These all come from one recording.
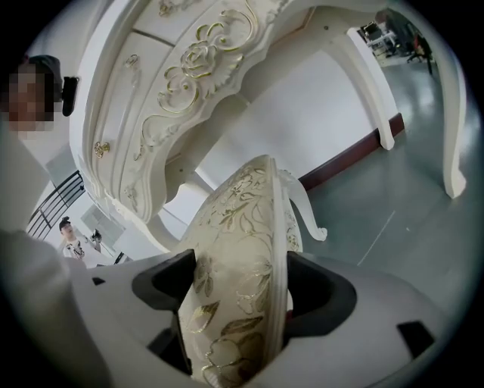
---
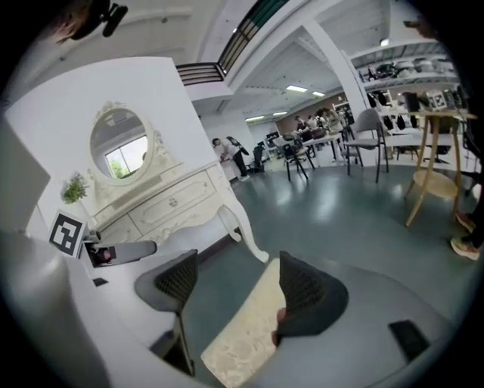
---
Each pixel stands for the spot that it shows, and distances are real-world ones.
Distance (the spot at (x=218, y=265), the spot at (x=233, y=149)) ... 277.4 cm
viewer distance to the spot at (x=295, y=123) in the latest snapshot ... 461.3 cm
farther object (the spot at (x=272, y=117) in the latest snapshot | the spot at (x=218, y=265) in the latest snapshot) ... The spot at (x=272, y=117) in the latest snapshot
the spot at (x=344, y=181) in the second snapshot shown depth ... 111.0 cm
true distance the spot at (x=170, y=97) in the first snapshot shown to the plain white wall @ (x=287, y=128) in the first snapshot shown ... 49.1 cm
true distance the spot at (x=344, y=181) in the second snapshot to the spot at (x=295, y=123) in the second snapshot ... 497.7 cm
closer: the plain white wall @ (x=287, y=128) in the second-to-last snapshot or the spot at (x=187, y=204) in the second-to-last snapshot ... The plain white wall @ (x=287, y=128) in the second-to-last snapshot
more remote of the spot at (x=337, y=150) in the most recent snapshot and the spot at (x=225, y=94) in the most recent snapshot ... The spot at (x=225, y=94) in the most recent snapshot
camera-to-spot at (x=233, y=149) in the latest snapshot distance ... 294.6 cm
